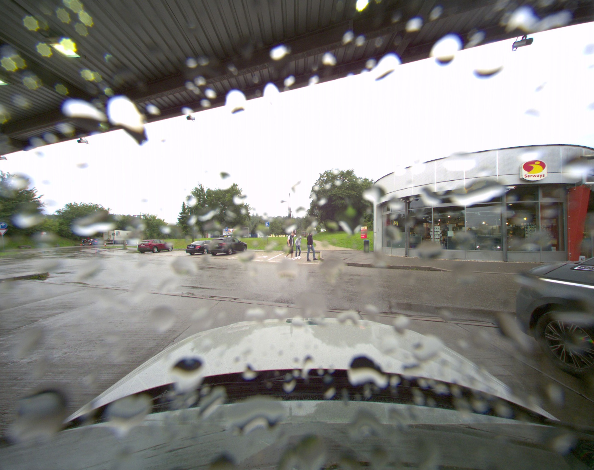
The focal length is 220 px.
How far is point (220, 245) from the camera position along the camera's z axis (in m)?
19.8

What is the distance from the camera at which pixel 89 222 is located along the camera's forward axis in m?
56.3

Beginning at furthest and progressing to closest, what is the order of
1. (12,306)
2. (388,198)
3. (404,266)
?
1. (388,198)
2. (404,266)
3. (12,306)

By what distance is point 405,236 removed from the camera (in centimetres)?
1379

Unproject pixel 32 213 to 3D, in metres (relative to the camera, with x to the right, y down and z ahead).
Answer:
(-49.72, -3.74, 41.12)

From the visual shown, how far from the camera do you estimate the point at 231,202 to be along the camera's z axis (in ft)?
171

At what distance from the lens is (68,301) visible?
5.46 meters

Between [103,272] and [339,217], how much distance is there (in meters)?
39.5

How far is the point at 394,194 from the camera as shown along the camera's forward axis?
14430mm

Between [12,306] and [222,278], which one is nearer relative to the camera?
[12,306]

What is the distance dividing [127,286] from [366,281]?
7.64 meters

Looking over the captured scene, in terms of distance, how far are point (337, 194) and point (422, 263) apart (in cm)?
3133

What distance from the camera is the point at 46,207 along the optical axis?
44.2 metres

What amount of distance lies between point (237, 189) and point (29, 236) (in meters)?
40.7

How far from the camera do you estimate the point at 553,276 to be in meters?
2.57

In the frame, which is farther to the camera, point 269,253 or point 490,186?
point 269,253

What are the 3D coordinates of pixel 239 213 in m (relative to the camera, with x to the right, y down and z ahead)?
(-14.52, -4.76, 52.38)

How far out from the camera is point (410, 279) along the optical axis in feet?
25.0

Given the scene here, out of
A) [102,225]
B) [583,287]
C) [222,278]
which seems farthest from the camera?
[102,225]

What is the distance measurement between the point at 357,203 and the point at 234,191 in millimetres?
28031

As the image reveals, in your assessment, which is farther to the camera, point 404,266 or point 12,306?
point 404,266

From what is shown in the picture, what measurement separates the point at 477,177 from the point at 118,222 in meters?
101

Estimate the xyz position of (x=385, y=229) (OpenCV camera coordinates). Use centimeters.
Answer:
(636, -28, 1680)
